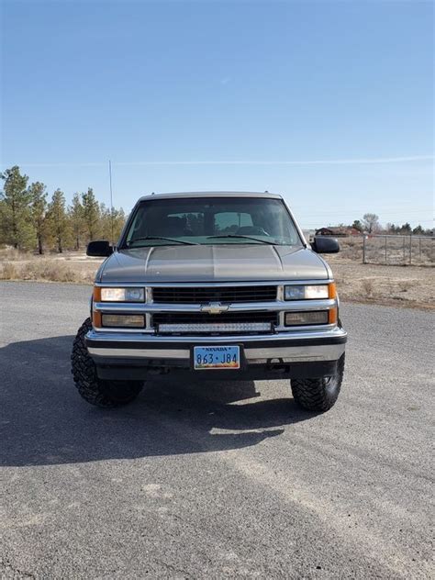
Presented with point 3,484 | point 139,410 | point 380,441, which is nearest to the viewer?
point 3,484

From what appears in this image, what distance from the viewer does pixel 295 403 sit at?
4.84 m

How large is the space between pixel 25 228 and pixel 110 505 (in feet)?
154

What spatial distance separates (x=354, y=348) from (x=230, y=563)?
5.08 m

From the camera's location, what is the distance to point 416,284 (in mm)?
18094

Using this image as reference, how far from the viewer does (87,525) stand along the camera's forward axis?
281cm

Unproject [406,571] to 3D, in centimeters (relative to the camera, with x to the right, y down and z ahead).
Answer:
(84, 125, 241)

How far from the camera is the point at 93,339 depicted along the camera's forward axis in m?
4.06

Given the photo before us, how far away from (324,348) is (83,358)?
2.05 m

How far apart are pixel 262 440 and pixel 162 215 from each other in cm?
257

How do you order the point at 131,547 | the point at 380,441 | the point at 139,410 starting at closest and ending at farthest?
the point at 131,547
the point at 380,441
the point at 139,410

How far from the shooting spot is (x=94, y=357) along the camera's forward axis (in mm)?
4082

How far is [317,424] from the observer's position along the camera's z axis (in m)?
4.35

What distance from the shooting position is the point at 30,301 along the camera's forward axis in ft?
41.6

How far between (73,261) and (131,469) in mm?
35447

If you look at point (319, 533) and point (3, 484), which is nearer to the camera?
point (319, 533)

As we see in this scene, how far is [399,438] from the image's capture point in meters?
4.03

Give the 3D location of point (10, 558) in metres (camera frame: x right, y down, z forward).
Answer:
(-0.97, 1.25, 2.53)

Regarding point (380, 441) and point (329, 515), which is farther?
point (380, 441)

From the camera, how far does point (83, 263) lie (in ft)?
109

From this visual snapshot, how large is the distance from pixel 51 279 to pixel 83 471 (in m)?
17.2

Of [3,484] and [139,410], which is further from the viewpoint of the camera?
[139,410]

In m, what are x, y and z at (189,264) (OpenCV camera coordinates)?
(-0.21, -0.19, 4.16)
